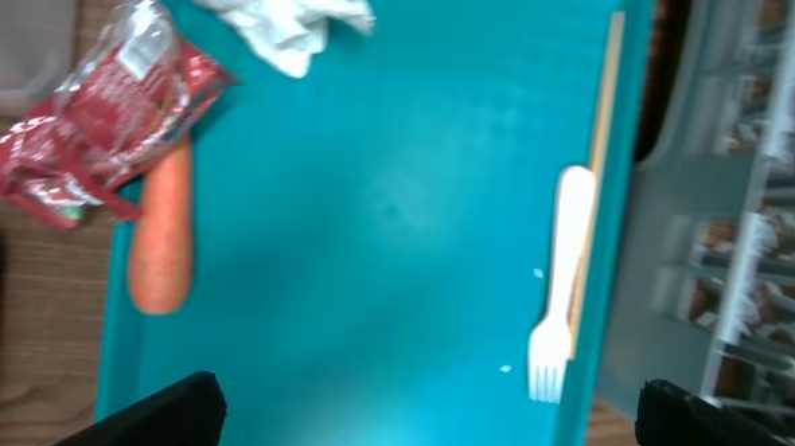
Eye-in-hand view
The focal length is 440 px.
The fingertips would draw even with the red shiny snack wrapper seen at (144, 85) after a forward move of 6 in.
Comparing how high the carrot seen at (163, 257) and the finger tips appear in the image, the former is higher.
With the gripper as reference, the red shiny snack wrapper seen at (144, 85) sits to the left.
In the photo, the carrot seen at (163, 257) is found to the left of the gripper.
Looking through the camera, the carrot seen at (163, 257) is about 9 in away.
